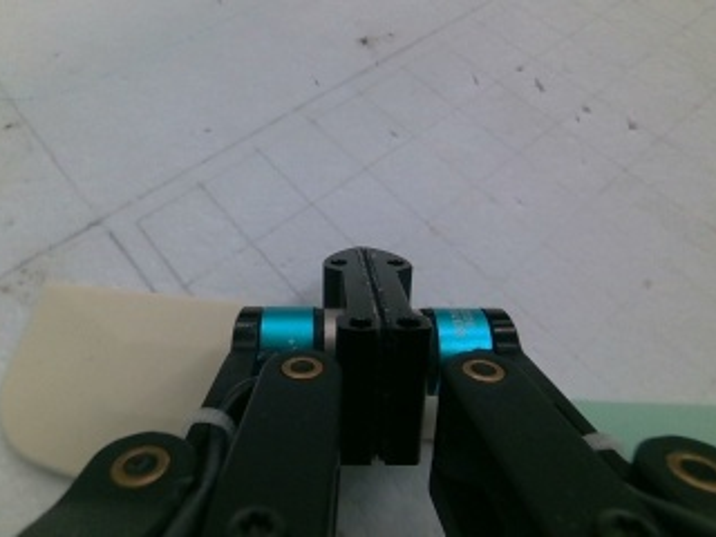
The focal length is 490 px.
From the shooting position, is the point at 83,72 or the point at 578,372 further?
the point at 83,72

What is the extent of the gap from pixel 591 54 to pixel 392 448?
0.159 metres

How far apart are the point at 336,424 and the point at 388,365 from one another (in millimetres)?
20

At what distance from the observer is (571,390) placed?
11.1 centimetres

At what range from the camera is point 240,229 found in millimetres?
123

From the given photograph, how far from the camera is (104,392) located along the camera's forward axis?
0.098m

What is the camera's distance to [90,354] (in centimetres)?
10.1

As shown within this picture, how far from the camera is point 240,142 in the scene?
0.138m

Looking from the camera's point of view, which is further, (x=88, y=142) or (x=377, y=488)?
(x=88, y=142)

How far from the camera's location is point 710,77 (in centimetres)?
17.4

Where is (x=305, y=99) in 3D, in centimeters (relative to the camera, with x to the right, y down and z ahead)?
(-1.7, -5.2, 15.0)

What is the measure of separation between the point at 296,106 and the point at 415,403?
0.104m

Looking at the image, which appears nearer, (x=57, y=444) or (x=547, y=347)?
(x=57, y=444)

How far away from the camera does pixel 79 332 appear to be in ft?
0.340

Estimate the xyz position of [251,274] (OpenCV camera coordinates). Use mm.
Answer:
(-26, 1, 116)

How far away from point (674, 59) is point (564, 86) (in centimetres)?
4.6

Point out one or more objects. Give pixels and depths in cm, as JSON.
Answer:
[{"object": "handle", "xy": [703, 426], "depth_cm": 11.0}]

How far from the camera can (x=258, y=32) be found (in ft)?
0.540
